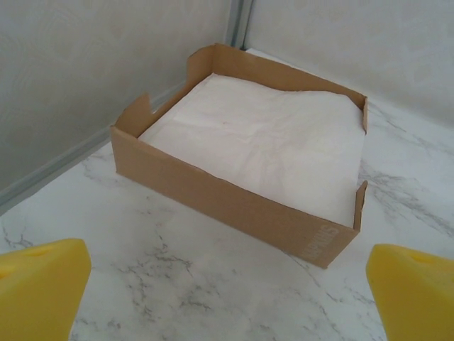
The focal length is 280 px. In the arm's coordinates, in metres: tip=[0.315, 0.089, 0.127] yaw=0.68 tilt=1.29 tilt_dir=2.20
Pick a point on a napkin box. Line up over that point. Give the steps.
Napkin box: pixel (234, 206)
Where the gripper would land: (196, 339)
Gap right in the image ~ 0.019 m
Gap up in the image ~ 0.086 m
Image right, in the arm's axes = (cos(yaw), sin(yaw)) = (cos(0.68), sin(0.68)) = (0.778, 0.629)
Image up, in the arm's axes = (-sin(yaw), cos(yaw)) = (-0.629, 0.778)
Move = gap right * image right + gap up * image up = 0.019 * (0.778, 0.629) + 0.086 * (-0.629, 0.778) = (-0.039, 0.079) m
New position = tip + move = (0.315, 0.089) + (-0.039, 0.079) = (0.276, 0.168) m
Distance to move = sqrt((-0.039)**2 + 0.079**2) = 0.088 m
Lined up before moving (within 0.02 m)? 0.088 >= 0.02, so no
